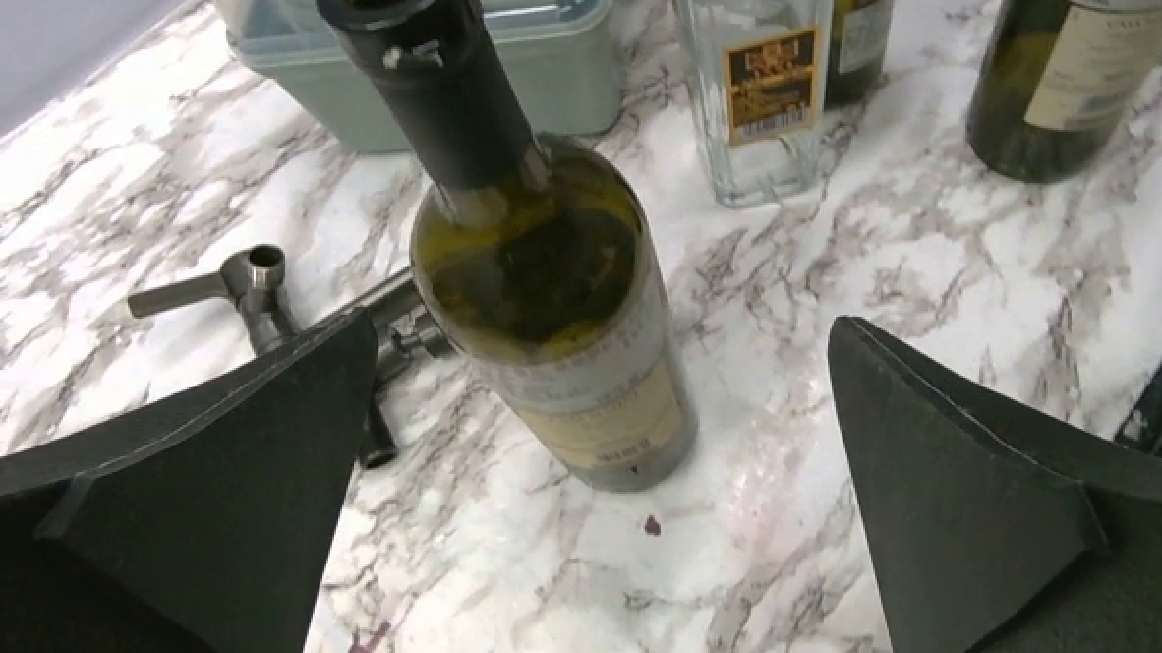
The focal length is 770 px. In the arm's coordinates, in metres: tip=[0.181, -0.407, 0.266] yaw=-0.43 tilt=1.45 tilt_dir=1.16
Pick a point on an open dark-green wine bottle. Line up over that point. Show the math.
Open dark-green wine bottle: pixel (541, 307)
Going straight down, the gripper lands at: (697, 569)
Gap right in the image: about -0.027 m
Gap up in the image: about 0.035 m
Image right, in the arm's axes = (cos(yaw), sin(yaw)) = (cos(-0.43), sin(-0.43)) = (0.909, -0.417)
Image up, in the arm's axes = (-sin(yaw), cos(yaw)) = (0.417, 0.909)
Move = gap right * image right + gap up * image up = -0.027 * (0.909, -0.417) + 0.035 * (0.417, 0.909) = (-0.010, 0.043) m
Goal = tip + move = (0.181, -0.407) + (-0.010, 0.043) = (0.171, -0.364) m
Distance to move = sqrt((-0.010)^2 + 0.043^2) = 0.044 m
Lined up before the move (within 0.02 m)? 0.044 >= 0.02, so no
